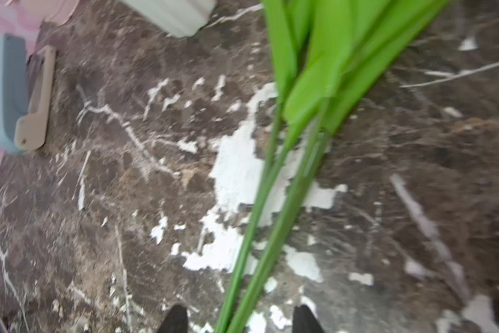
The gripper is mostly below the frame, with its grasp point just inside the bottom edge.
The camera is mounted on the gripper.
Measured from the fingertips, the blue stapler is 43 cm away.
